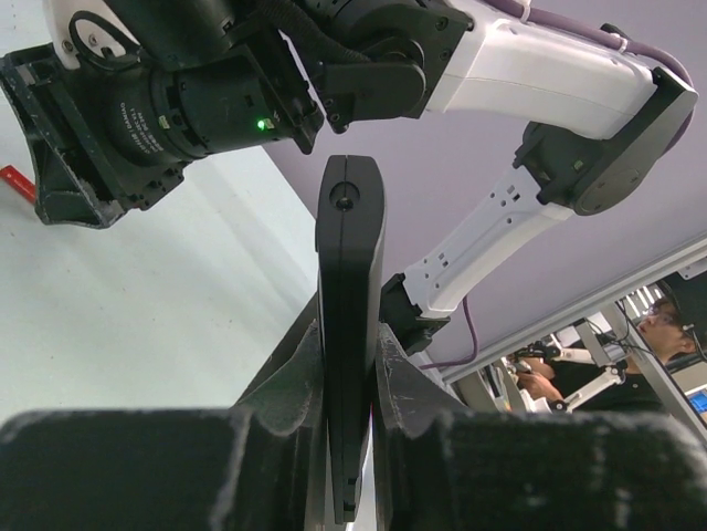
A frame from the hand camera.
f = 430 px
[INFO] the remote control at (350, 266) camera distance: 8 cm
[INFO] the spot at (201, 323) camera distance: 40 cm
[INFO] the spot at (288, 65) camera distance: 22 cm
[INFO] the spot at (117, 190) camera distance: 26 cm
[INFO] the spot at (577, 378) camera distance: 159 cm
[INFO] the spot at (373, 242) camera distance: 9 cm
